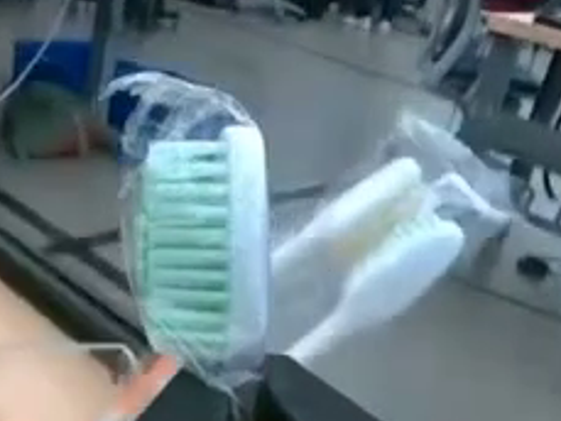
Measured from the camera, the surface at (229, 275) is 0.4 ft away.
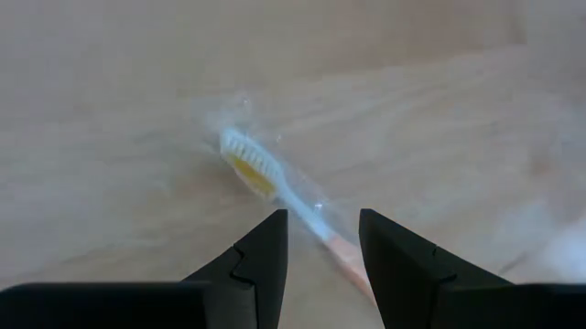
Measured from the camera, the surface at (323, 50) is 0.5 ft away.
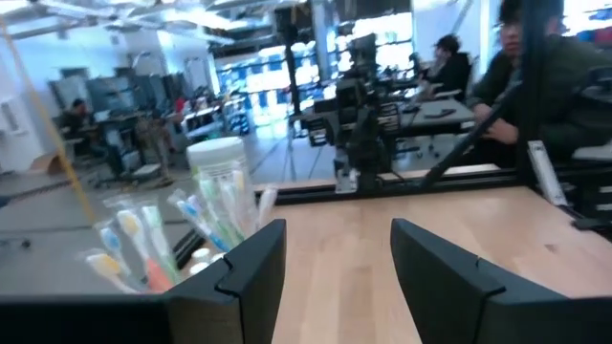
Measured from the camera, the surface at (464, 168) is 2.7 ft away.
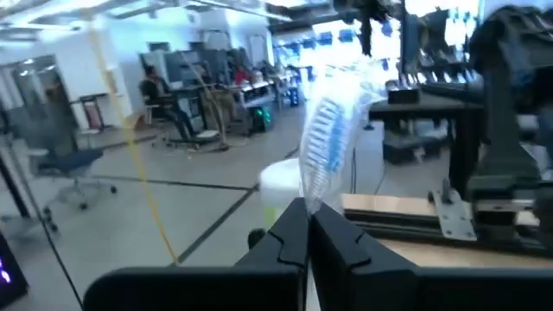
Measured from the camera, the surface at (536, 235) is 1.5 ft away.
